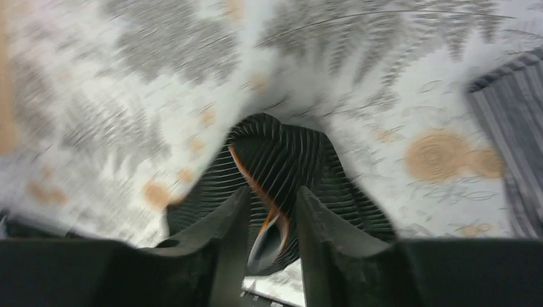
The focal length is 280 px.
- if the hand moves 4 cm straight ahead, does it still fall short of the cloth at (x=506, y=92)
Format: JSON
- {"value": true}
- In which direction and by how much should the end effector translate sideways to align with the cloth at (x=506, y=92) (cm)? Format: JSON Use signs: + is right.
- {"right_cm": 14.6}
